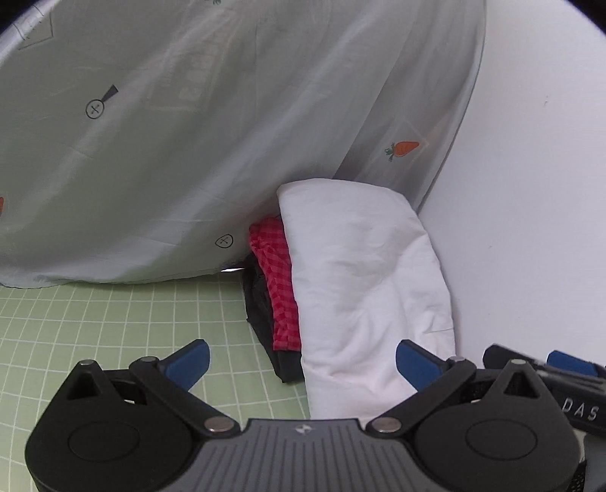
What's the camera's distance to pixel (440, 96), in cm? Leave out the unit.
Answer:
32.4
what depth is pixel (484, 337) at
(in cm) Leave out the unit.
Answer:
33.1
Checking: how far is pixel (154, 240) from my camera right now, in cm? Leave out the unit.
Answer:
37.4
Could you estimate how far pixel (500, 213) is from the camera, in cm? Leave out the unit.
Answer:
30.7
